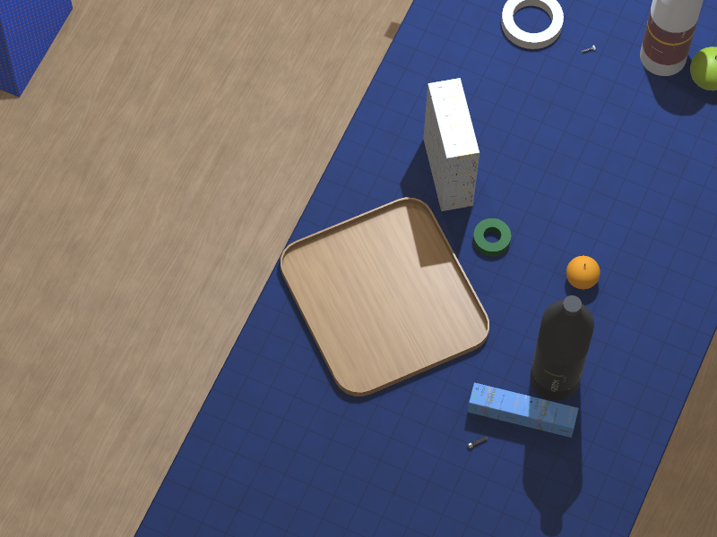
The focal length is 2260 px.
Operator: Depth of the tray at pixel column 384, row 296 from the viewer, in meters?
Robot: approximately 4.04 m
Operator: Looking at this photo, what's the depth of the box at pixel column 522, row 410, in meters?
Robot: approximately 3.90 m
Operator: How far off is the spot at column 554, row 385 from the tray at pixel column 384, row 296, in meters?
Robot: approximately 0.36 m
